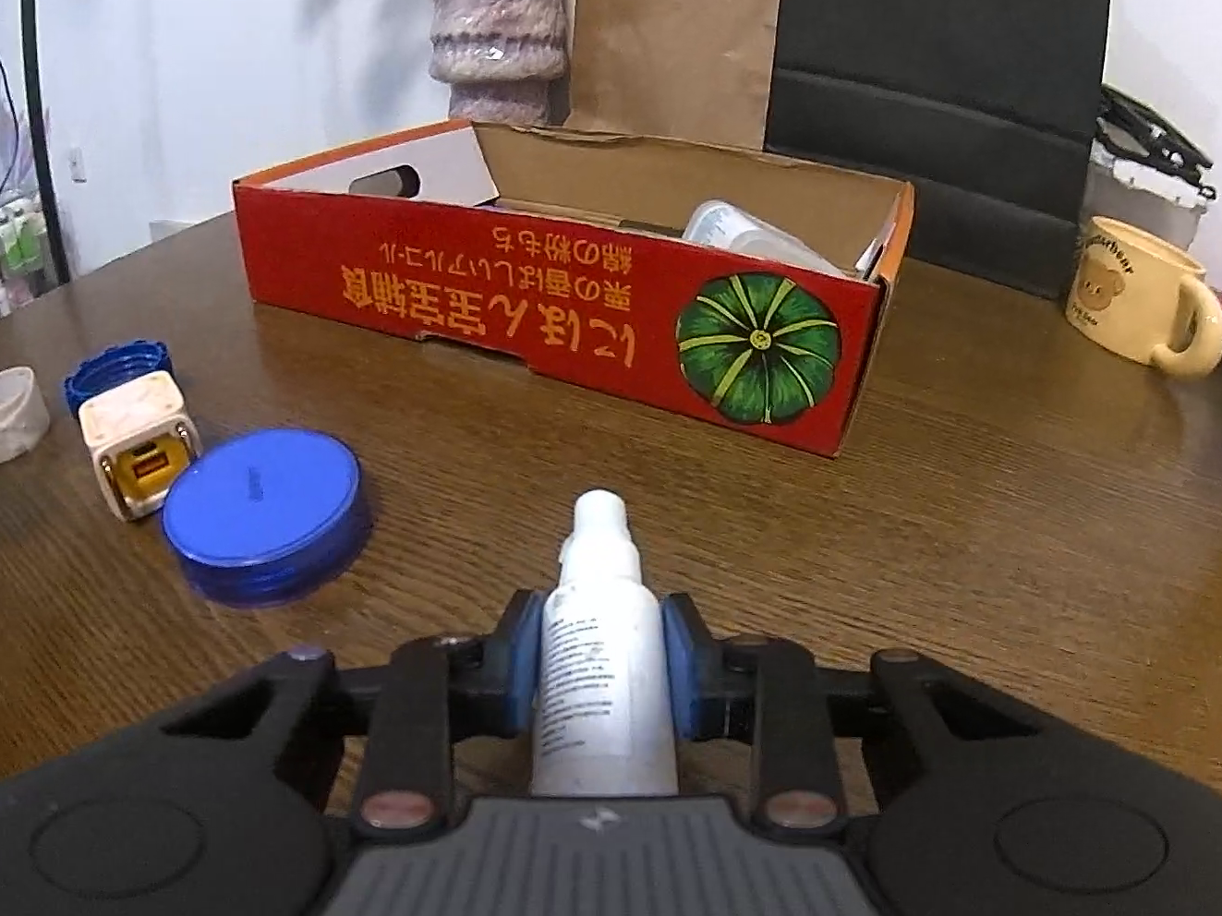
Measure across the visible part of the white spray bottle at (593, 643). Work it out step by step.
Real size ≈ 2.2 cm
Edge pixels: (542, 643), (664, 643)
Size in pixels = 664 − 542 = 122 px
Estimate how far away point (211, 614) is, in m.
0.172
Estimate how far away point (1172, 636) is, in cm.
17.1
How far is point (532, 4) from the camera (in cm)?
53.8
